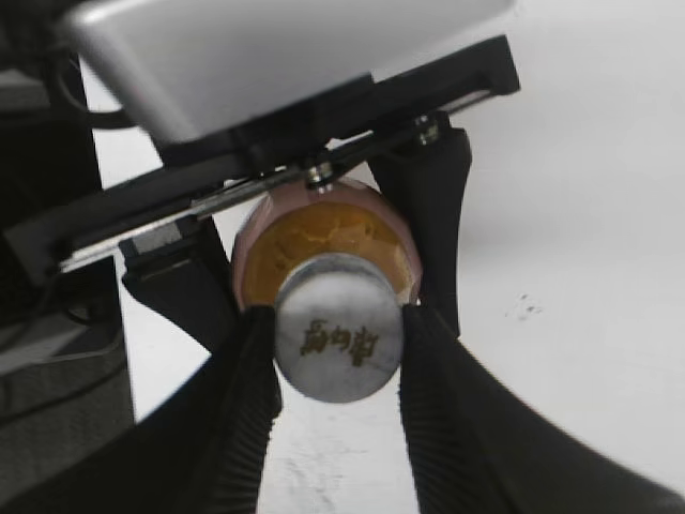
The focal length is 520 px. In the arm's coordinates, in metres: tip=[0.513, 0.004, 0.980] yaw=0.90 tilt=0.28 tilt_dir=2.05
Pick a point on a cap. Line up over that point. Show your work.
Cap: pixel (339, 341)
Where the gripper would land: (340, 347)
Offset right in the picture ≈ -0.001 m
Offset up in the picture ≈ 0.007 m
Picture right, in the arm's axes = (cos(yaw), sin(yaw)) = (cos(0.90), sin(0.90)) = (0.622, 0.783)
Picture up, in the arm's axes = (-sin(yaw), cos(yaw)) = (-0.783, 0.622)
Move = offset right × picture right + offset up × picture up = -0.001 × (0.622, 0.783) + 0.007 × (-0.783, 0.622) = (-0.006, 0.004) m
Goal = tip + move = (0.513, 0.004) + (-0.006, 0.004) = (0.507, 0.008) m
Distance to move = √((-0.006)² + 0.004²) = 0.007 m
Lined up before moving (within 0.02 m)? 0.007 < 0.02, so yes
